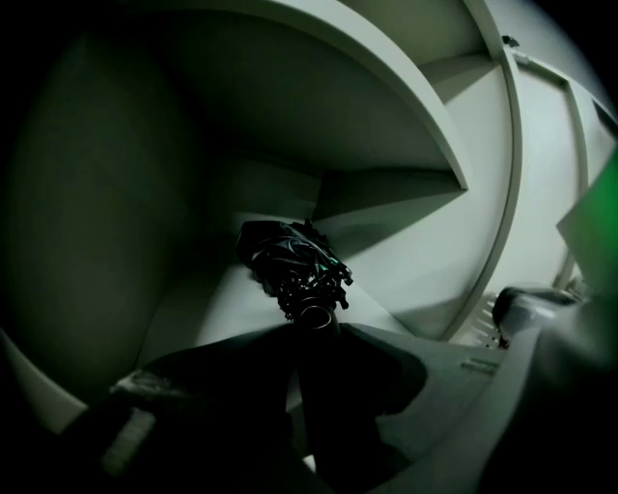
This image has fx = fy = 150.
(1) Which object has the greater depth, the surface at [380, 176] or the surface at [350, 230]?
Solution: Of the two, the surface at [380, 176] and the surface at [350, 230], the farther is the surface at [350, 230].
(2) How far does the camera sit from the surface at [256, 172]?
Solution: The distance from the camera to the surface at [256, 172] is 31.2 cm.
(3) What distance is the surface at [294, 180] from the camera at?
Solution: Looking through the camera, the surface at [294, 180] is about 35.9 cm away.
(4) Give me the direct distance from the surface at [256, 172] to the surface at [350, 230].
Solution: Measured point to point, the surface at [256, 172] and the surface at [350, 230] are 25.5 cm apart.
(5) How far away from the viewer does the surface at [401, 299] sit?
Solution: The camera sees the surface at [401, 299] at a depth of 17.8 cm.
(6) Verify: the surface at [436, 205] has smaller depth from the camera than the surface at [335, 215]. Answer yes or no.
Solution: yes
(7) The surface at [335, 215] and the surface at [294, 180]: distance?
Solution: Measured point to point, the surface at [335, 215] and the surface at [294, 180] are 14.5 cm apart.
